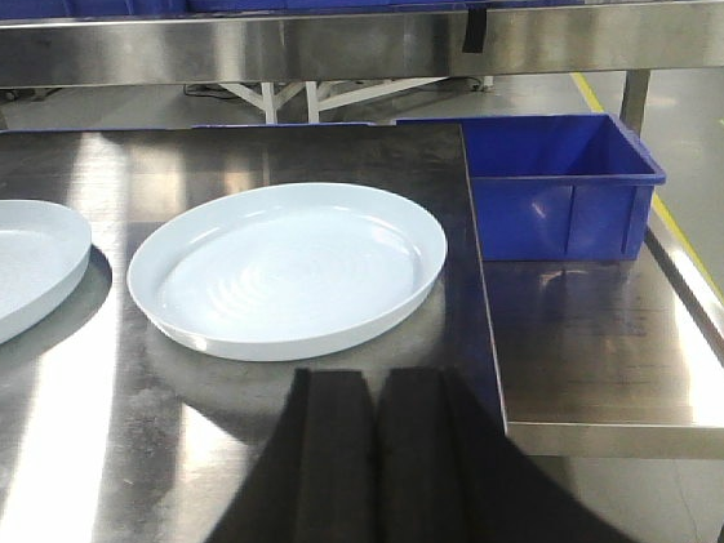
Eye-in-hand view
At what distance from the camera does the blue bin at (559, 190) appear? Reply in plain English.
In this image, the depth of the blue bin at (559, 190) is roughly 110.4 centimetres.
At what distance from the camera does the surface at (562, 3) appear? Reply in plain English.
In this image, the depth of the surface at (562, 3) is roughly 55.5 centimetres.
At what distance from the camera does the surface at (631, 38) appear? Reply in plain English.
In this image, the depth of the surface at (631, 38) is roughly 54.4 centimetres.
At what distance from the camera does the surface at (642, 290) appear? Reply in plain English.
In this image, the depth of the surface at (642, 290) is roughly 109.1 centimetres.
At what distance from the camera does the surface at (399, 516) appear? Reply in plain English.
In this image, the depth of the surface at (399, 516) is roughly 7.9 centimetres.
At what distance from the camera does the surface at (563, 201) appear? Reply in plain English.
In this image, the depth of the surface at (563, 201) is roughly 111.6 centimetres.
